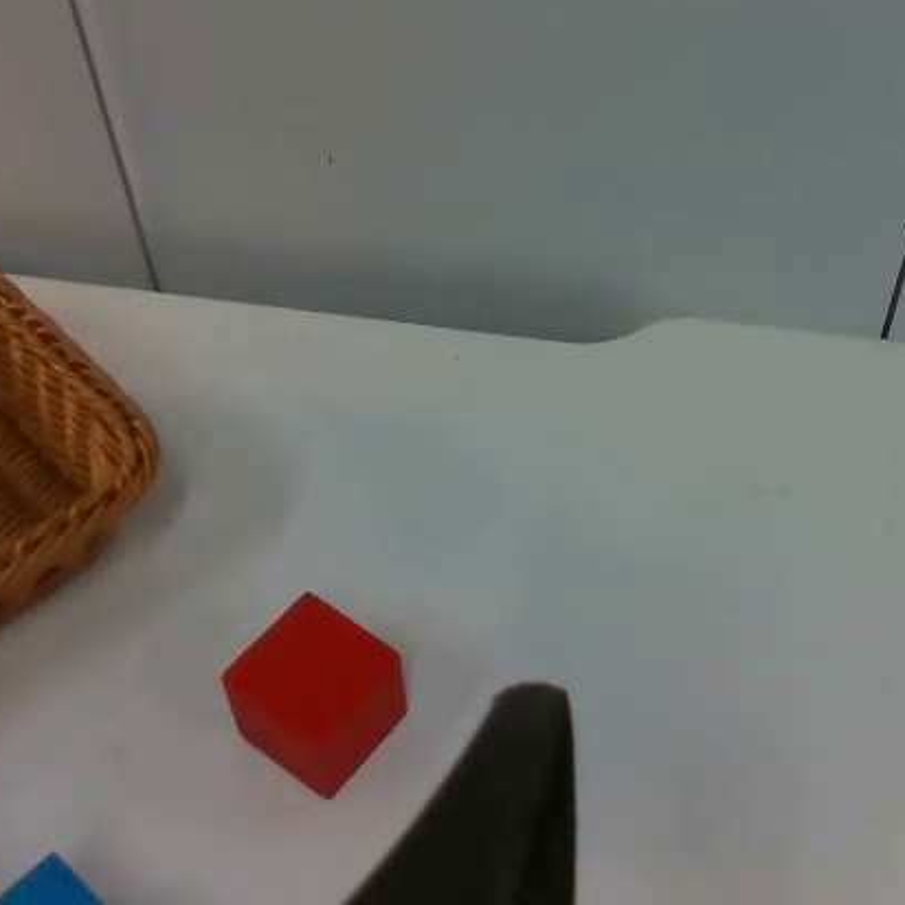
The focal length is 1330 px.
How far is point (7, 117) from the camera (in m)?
0.668
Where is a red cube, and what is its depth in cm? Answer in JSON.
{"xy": [317, 693], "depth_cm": 50.8}
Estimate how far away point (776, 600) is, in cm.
60.5
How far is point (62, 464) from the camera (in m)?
0.611
